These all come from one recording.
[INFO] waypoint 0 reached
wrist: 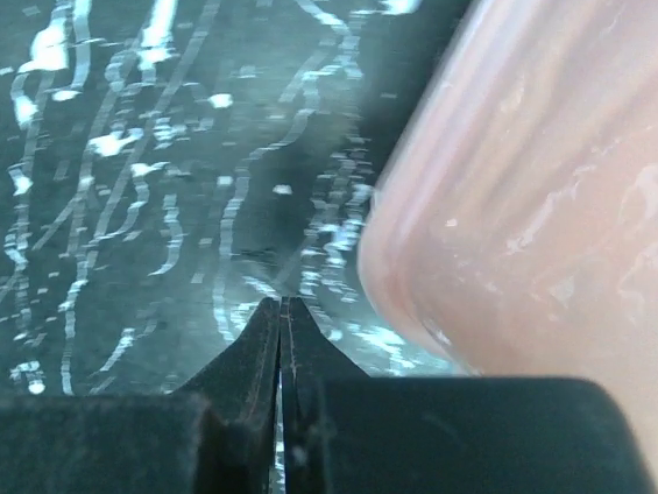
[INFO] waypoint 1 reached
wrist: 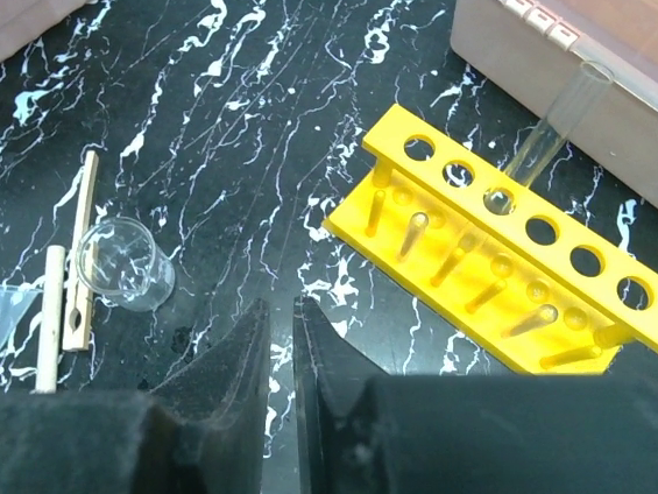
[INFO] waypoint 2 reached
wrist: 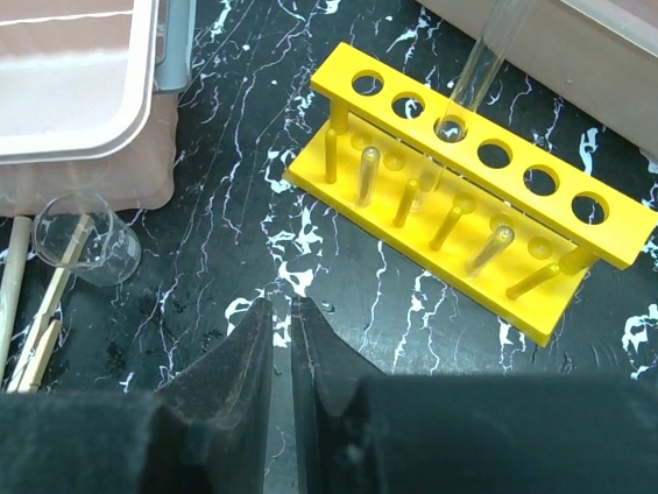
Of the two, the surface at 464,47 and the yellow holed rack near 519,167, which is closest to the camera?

That's the yellow holed rack near 519,167.

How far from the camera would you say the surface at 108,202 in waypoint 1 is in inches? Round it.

Close to 17 inches.

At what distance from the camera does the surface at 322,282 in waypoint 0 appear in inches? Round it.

10 inches or so.

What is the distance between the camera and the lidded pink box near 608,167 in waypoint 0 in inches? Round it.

Somewhere near 9 inches.

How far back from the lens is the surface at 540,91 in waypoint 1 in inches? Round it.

It's about 17 inches away.

